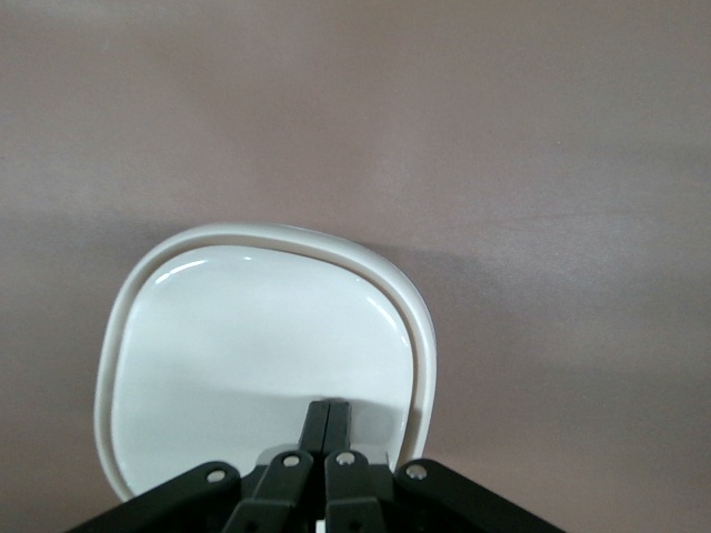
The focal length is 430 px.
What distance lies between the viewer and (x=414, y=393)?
0.164 meters

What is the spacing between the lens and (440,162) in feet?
0.958

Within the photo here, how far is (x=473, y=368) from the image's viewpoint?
0.299 meters

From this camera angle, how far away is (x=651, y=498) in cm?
30.0

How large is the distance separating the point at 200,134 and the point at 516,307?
0.250 m

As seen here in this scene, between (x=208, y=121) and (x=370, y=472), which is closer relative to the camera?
(x=370, y=472)

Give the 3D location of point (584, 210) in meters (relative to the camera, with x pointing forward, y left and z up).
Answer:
(0.291, -0.153, 0.039)

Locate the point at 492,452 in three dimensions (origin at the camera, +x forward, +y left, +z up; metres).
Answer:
(0.302, -0.094, -0.132)

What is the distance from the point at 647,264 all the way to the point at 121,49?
39.3 centimetres

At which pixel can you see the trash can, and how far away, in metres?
(254, 344), 0.161 metres

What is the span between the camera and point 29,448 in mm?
314

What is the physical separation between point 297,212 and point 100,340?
17.2cm

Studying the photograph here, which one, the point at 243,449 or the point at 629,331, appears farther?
the point at 629,331

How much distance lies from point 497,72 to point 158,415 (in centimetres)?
28.3

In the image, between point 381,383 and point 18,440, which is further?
point 18,440

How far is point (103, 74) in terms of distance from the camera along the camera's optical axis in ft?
0.973

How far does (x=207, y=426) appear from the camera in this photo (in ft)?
0.542

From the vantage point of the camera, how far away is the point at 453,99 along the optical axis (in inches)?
11.39
